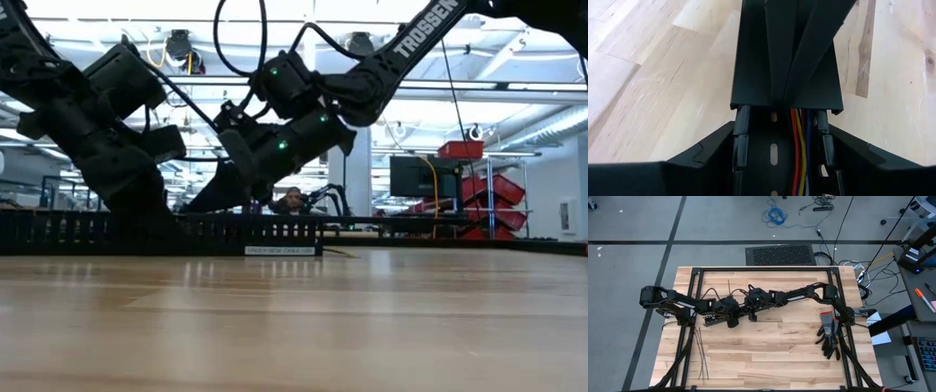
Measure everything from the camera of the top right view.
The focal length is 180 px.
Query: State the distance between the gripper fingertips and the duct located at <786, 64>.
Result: Approximately 5.0 centimeters.
